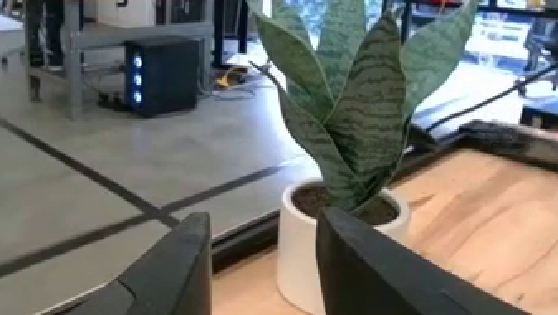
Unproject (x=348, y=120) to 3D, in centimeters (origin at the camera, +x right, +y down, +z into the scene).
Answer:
(4.3, -2.4, 34.9)

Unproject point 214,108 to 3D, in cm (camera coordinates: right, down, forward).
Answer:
(-48.3, -36.0, 392.2)

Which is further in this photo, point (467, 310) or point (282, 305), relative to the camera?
point (282, 305)

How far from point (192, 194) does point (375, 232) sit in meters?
2.504

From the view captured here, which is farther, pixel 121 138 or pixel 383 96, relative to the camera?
pixel 121 138

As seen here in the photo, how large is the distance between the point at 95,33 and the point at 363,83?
3324 mm

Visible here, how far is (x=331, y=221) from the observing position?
0.102 m

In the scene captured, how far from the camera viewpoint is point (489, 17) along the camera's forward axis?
14.142 feet

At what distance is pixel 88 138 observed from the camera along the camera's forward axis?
10.253ft

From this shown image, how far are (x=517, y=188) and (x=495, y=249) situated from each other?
0.585 ft

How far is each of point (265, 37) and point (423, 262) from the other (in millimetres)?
277

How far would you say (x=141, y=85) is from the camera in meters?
3.423

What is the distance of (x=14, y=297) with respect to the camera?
67.39 inches

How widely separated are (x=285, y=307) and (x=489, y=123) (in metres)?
0.583

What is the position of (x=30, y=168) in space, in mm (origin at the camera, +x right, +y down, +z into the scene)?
(-1299, 58, 2672)

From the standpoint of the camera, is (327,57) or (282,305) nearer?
(327,57)

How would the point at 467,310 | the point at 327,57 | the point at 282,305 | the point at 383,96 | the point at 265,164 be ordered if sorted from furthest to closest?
the point at 265,164 > the point at 282,305 > the point at 327,57 > the point at 383,96 > the point at 467,310

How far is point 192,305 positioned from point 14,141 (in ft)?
10.747

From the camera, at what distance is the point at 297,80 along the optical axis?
1.199 ft

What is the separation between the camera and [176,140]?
10.551 ft

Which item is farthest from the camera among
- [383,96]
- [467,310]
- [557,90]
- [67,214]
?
[557,90]

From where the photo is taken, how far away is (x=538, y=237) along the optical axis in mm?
563

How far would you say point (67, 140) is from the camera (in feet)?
10.060
